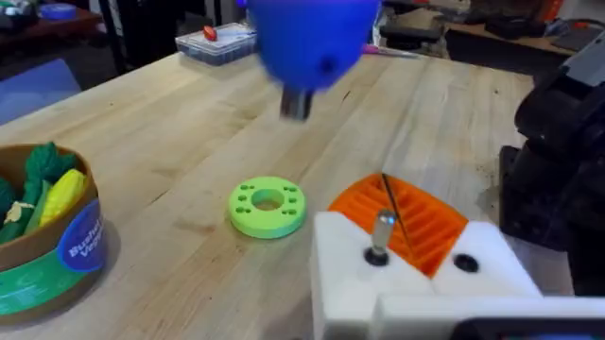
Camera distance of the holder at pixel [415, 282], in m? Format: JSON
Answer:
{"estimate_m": 0.11}
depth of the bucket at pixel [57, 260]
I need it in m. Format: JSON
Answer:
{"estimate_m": 0.26}
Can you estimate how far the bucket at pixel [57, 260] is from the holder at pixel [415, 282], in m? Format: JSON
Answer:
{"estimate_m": 0.27}
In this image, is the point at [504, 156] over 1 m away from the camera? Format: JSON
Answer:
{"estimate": false}
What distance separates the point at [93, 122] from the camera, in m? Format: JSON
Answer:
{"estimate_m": 0.54}
